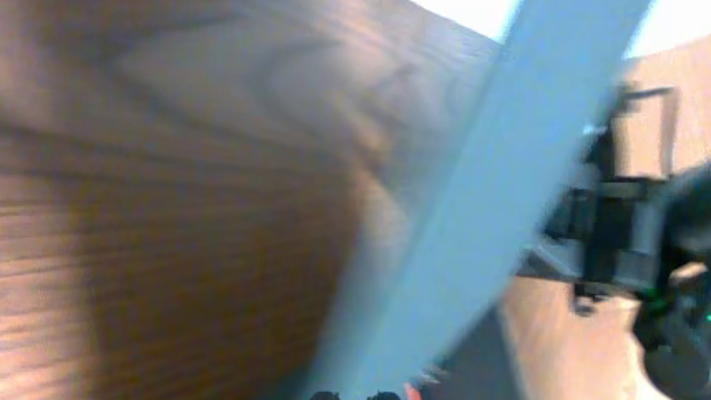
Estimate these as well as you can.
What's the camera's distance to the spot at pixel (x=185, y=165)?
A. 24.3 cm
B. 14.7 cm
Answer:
A.
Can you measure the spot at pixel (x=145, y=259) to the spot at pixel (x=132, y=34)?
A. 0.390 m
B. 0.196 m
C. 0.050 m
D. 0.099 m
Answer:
D.
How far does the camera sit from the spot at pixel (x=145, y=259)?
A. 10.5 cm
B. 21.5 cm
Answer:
B.
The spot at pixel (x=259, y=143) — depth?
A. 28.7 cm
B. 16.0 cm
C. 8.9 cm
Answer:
A.
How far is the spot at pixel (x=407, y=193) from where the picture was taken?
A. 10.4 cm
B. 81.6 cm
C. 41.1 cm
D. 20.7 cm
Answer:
C.
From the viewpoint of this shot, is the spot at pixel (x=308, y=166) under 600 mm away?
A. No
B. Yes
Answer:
B.
